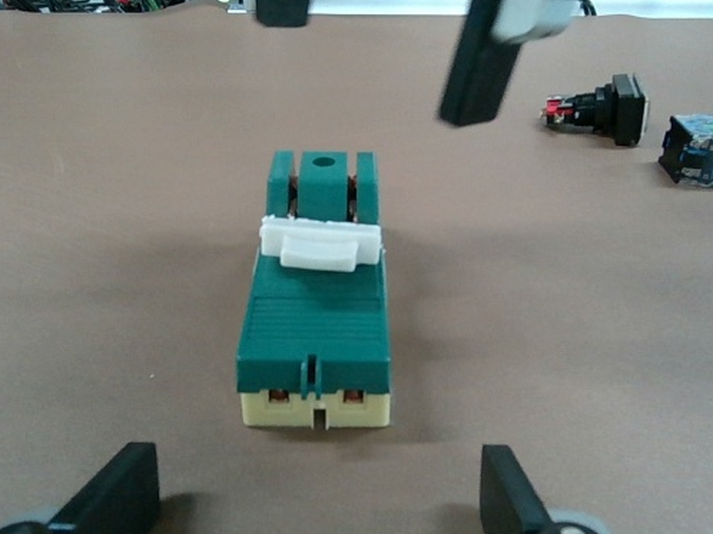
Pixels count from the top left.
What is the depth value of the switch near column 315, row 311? around 16.7 cm
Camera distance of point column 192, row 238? around 25.5 cm
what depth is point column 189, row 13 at around 67.3 cm
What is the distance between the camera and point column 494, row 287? around 22.9 cm
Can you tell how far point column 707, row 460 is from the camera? around 16.0 cm
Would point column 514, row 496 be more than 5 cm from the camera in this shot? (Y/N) Y
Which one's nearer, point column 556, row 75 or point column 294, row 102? point column 294, row 102
